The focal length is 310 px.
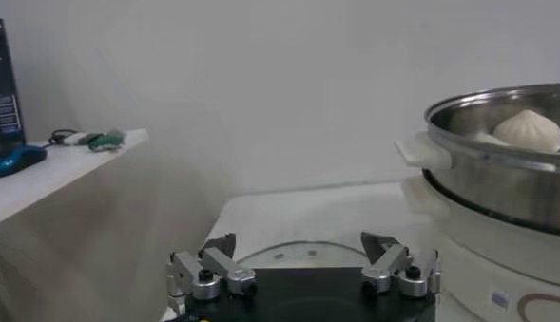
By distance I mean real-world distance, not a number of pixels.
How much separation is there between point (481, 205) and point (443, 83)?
40.4 centimetres

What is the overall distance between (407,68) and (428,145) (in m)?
0.334

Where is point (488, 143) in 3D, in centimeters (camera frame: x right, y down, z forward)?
(19.0, -1.6, 28.1)

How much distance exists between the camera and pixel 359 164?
0.707 metres

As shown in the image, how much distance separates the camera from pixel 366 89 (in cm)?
65.0

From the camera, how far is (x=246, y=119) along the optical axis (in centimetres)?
70.6

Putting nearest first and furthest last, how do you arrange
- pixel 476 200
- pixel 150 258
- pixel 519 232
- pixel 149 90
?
pixel 519 232, pixel 476 200, pixel 149 90, pixel 150 258

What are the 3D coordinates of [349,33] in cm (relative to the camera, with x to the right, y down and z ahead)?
(13.7, -25.2, 61.8)

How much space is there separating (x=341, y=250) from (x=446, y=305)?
0.543 feet

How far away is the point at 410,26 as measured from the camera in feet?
1.964

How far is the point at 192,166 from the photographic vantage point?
0.763m

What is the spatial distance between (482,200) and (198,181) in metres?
0.621

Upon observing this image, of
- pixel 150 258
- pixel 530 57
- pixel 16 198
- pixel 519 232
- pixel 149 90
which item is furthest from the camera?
pixel 150 258

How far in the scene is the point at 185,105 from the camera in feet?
2.342

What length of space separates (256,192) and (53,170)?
417 mm

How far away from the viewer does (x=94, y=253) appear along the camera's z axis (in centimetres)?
89.6

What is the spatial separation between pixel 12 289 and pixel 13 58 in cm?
73.6

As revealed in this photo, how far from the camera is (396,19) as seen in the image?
598mm

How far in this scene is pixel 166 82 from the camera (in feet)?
2.299

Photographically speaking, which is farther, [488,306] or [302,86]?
[302,86]

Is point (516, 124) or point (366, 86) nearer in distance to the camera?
point (516, 124)

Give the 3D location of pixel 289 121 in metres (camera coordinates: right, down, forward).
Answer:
(0.021, -0.088, 0.694)

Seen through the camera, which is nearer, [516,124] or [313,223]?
[516,124]
